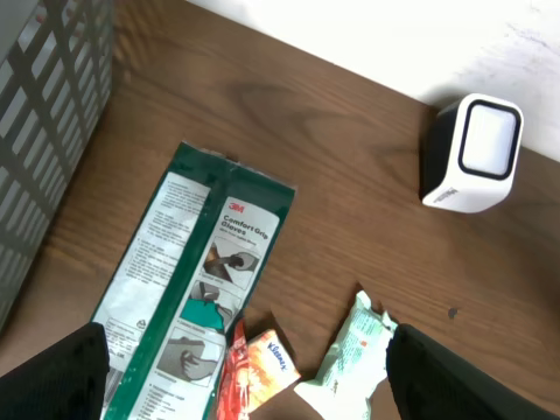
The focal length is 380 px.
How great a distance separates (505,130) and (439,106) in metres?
0.109

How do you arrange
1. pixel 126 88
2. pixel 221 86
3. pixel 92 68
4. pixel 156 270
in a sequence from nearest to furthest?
pixel 92 68 → pixel 156 270 → pixel 126 88 → pixel 221 86

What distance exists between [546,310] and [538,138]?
0.773 feet

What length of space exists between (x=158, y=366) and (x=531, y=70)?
0.514 meters

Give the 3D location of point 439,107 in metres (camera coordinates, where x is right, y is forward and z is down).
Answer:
(0.220, 0.548, -0.142)

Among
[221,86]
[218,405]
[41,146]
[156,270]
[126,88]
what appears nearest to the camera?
[41,146]

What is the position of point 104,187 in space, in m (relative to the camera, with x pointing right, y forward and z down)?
(-0.184, 0.382, -0.024)

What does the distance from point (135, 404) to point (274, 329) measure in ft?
0.494

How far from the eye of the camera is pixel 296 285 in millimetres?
418

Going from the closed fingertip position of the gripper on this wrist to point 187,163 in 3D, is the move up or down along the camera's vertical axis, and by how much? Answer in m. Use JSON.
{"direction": "up", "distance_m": 0.084}

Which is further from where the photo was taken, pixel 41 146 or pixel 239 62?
pixel 239 62

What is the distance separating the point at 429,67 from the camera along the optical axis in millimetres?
487

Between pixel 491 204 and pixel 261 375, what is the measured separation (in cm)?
34.2

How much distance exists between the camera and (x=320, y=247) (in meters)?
0.438

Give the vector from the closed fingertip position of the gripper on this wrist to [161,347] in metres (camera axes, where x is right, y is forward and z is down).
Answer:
(-0.099, 0.242, 0.092)

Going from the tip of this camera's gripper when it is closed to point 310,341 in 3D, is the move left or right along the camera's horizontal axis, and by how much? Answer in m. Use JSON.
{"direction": "right", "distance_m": 0.042}

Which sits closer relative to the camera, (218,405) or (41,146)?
(41,146)

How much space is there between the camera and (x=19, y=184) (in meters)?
0.215

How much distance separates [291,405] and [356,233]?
0.657 feet

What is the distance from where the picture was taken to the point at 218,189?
0.403 metres

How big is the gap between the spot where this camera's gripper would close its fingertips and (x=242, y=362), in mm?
266

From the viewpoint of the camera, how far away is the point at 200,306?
1.154ft

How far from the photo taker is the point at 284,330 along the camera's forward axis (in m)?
0.401

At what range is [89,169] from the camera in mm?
382

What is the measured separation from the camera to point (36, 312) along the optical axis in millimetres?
333

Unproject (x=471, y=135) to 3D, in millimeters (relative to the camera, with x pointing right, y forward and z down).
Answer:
(216, 448, -84)

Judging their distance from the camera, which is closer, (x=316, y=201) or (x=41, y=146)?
(x=41, y=146)
